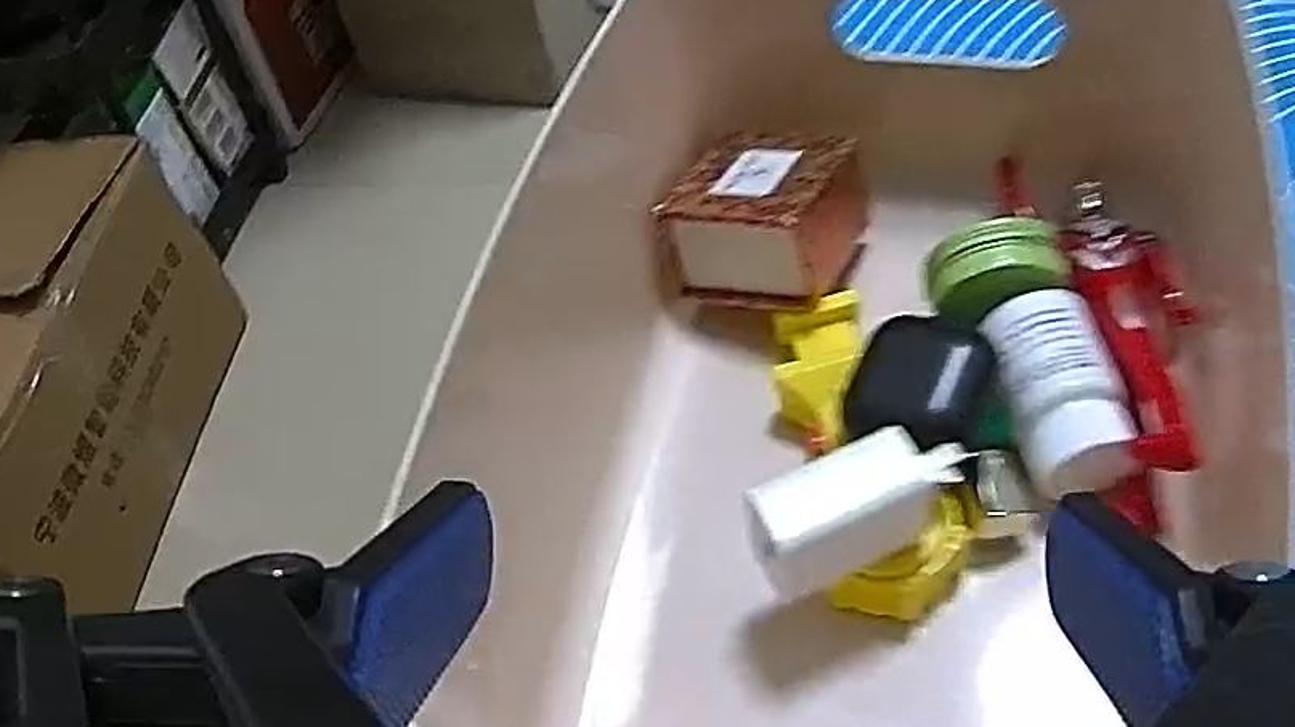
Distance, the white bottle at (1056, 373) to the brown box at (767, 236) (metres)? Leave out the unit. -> 0.106
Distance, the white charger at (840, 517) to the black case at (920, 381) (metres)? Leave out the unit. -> 0.060
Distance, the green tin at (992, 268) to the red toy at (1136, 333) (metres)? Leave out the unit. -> 0.051
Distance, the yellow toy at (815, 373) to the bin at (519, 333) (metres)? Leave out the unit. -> 0.106
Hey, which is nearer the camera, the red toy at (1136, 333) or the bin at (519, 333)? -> bin
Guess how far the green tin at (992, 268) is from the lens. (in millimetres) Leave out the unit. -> 381
